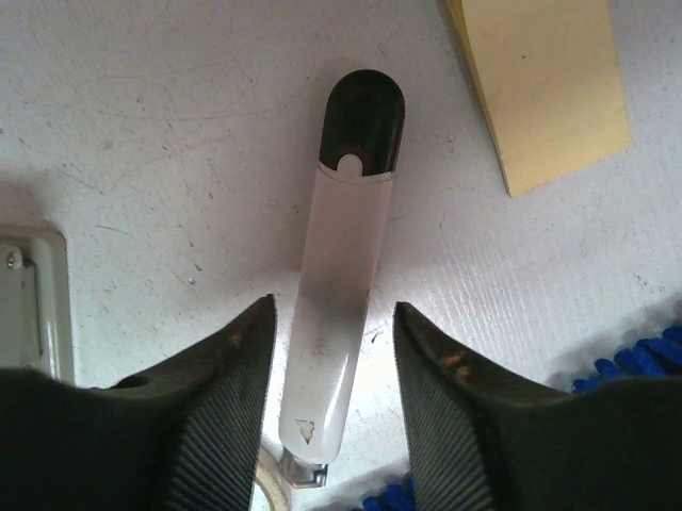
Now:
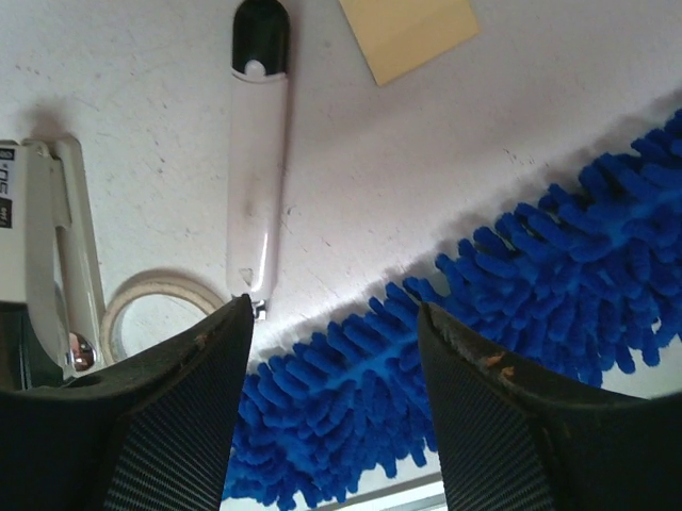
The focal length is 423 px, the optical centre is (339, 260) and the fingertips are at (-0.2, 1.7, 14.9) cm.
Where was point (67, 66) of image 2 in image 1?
[56, 127]
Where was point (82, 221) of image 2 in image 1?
[59, 349]
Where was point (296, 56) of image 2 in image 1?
[406, 151]
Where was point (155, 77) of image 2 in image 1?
[200, 155]
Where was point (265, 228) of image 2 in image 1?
[340, 370]
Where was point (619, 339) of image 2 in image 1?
out of view
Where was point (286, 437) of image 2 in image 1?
out of view
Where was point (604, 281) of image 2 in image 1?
out of view
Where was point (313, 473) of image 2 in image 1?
out of view
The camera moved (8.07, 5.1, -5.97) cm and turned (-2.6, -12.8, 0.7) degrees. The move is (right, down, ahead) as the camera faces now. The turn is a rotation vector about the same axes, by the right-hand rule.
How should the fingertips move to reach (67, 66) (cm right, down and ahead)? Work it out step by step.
Match in image 1: (56, 127)
Lens distortion: small
Without the rotation = (56, 127) rotated by (2.6, 12.8, -0.7) degrees = (172, 124)
Parallax in x = 172 − 67 = 105 px
Pixels from centre = 172 − 339 = -167 px
Depth = (focal length × move right − pixels from centre × move ahead) ÷ parallax = (423 × 8.07 − (-167) × (-5.97)) ÷ 105 = (3413.61 − 996.99) ÷ 105 = 2416.62 ÷ 105 = 23.0 cm
Right of the camera ≈ -15.0 cm
Down from the camera ≈ -10.7 cm
Offset = (right, down, depth) − fingertips = (-15.0, -10.7, 23.0) − (-0.2, 1.7, 14.9) = (-14.8, -12.4, 8.1) cm
Between the fingers? no
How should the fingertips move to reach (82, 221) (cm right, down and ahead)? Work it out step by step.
Match in image 1: (59, 349)
Lens distortion: small
Without the rotation = (59, 349) rotated by (2.6, 12.8, -0.7) degrees = (182, 323)
Parallax in y = 323 − 221 = 102 px
Pixels from centre = 323 − 260 = 63 px
Depth = (focal length × move down − pixels from centre × move ahead) ÷ parallax = (423 × 5.1 − 63 × (-5.97)) ÷ 102 = (2157.3 − (-376.11)) ÷ 102 = 2533.41 ÷ 102 = 24.8 cm
Right of the camera ≈ -15.2 cm
Down from the camera ≈ -2.3 cm
Offset = (right, down, depth) − fingertips = (-15.2, -2.3, 24.8) − (-0.2, 1.7, 14.9) = (-15.0, -4.0, 9.9) cm
Between the fingers? no
